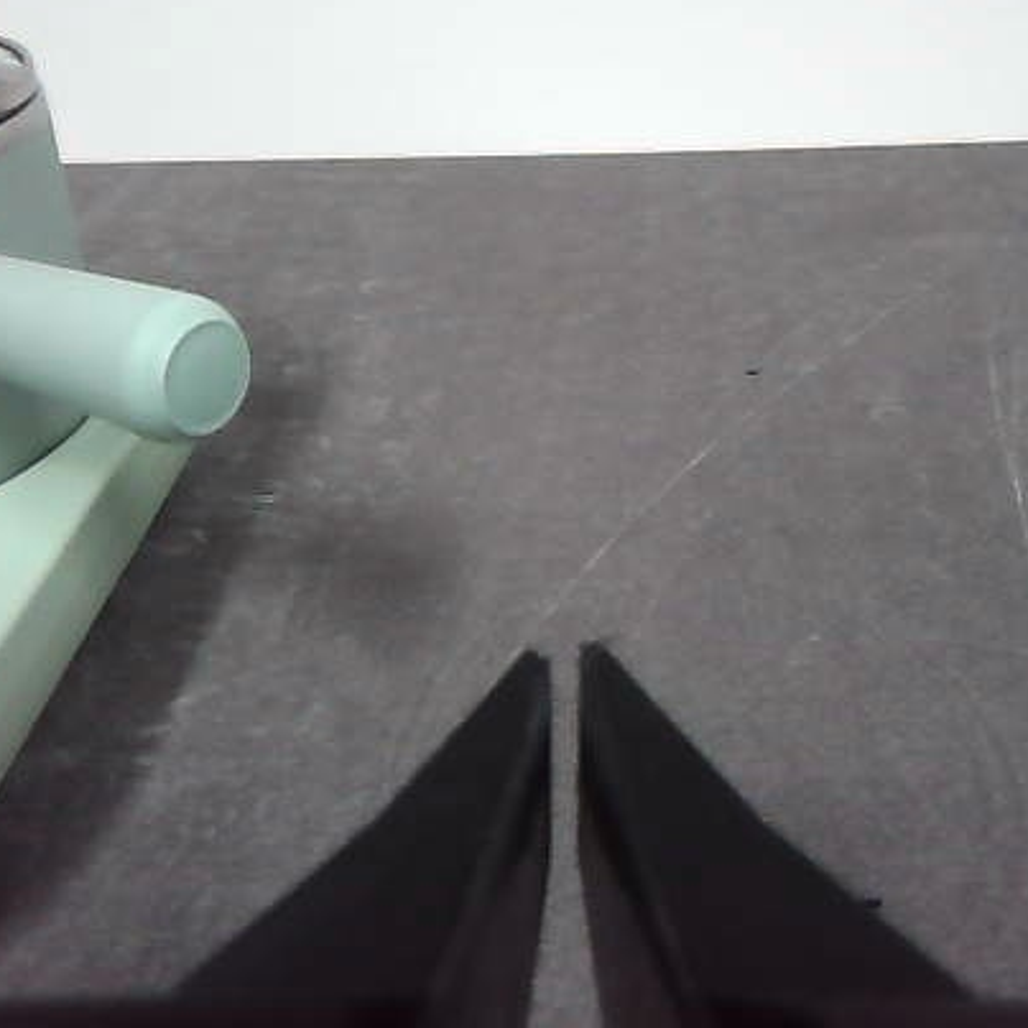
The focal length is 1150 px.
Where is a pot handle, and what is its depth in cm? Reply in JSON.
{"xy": [149, 358], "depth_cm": 23.2}
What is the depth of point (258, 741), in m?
0.299
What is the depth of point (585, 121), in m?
0.715
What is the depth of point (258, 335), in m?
0.508
